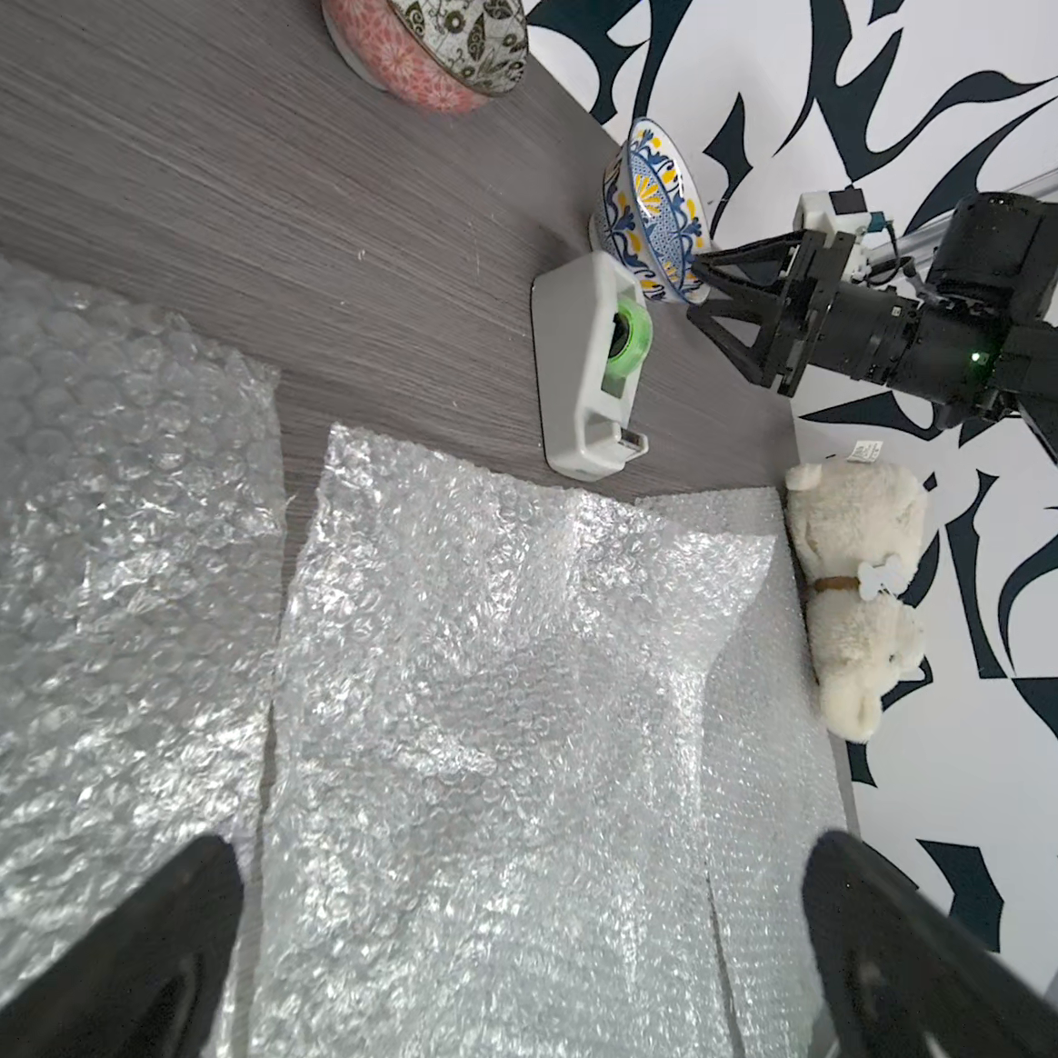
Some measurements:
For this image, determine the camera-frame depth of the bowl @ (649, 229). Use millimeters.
roughly 403 mm
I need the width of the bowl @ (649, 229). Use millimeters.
roughly 84 mm
